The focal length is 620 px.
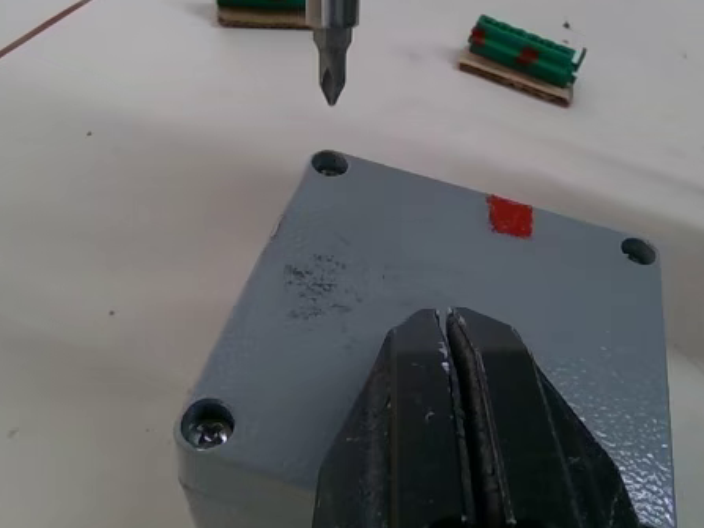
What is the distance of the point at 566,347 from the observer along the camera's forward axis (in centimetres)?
11.0

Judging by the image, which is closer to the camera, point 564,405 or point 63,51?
point 564,405

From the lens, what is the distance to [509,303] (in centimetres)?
11.6

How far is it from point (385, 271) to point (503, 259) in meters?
0.02

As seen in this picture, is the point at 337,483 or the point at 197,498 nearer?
the point at 337,483

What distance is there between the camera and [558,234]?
12.8 cm

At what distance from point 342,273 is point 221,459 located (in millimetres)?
40

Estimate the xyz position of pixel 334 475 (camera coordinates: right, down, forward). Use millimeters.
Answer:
(-2, 23, 68)

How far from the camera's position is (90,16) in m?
0.25

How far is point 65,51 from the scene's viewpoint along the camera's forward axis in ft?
0.77

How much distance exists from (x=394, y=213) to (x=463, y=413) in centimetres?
6.1

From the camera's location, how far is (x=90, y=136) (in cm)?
20.8

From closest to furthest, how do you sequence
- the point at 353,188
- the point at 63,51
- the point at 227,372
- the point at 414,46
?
the point at 227,372 → the point at 353,188 → the point at 63,51 → the point at 414,46

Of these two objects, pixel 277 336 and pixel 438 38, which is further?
pixel 438 38

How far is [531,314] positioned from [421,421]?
0.175ft

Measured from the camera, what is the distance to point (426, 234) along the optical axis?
12.5cm

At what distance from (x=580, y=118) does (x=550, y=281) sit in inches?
6.33

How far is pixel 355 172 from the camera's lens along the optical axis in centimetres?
13.4

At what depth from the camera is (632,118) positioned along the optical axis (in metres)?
0.26

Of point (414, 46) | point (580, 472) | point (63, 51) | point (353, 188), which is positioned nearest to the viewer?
point (580, 472)

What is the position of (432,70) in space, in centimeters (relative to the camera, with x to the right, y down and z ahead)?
(3.4, -8.2, 26.4)

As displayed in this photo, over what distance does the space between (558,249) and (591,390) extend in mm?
32

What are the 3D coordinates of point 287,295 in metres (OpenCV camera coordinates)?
(-0.011, 0.006, 0.112)
